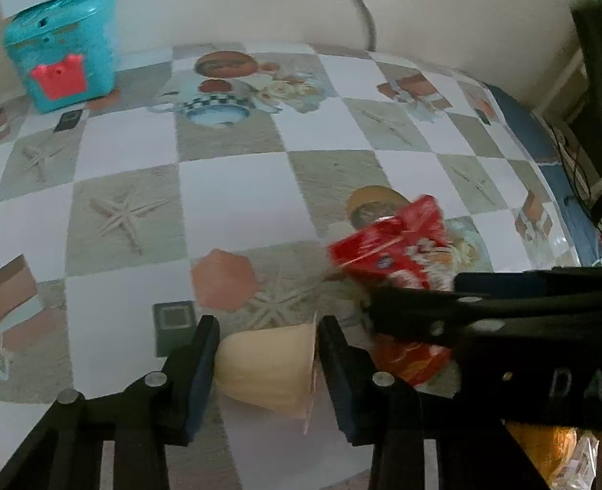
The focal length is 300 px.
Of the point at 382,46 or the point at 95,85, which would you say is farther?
the point at 382,46

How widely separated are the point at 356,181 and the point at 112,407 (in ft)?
0.570

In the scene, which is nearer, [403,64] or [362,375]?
[362,375]

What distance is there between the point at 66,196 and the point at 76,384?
0.104 m

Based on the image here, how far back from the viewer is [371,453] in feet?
0.382

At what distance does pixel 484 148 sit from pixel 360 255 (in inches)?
9.81

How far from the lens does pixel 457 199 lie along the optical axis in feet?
0.681

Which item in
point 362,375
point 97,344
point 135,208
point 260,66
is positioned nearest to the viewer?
point 362,375

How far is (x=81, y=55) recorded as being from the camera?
0.125 metres

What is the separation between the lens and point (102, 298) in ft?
0.376

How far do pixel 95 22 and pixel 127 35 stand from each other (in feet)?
0.284

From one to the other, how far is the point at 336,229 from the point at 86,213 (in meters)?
0.139

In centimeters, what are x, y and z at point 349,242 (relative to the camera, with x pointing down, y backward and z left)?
(-0.1, -12.3, -2.0)

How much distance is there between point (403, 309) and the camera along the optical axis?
101 millimetres

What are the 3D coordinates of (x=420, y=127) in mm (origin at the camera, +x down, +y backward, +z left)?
(-105, -238, -111)

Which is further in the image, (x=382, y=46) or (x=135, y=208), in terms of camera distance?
(x=382, y=46)

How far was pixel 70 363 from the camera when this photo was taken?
0.318ft

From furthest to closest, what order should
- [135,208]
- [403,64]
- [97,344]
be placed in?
[403,64]
[135,208]
[97,344]

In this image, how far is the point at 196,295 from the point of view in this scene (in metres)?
0.129

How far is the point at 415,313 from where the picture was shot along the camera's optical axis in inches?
3.74

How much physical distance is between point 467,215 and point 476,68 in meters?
0.338

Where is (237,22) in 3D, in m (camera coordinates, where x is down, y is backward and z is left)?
(-0.209, -0.216, 0.052)

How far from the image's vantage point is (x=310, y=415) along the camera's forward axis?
118mm
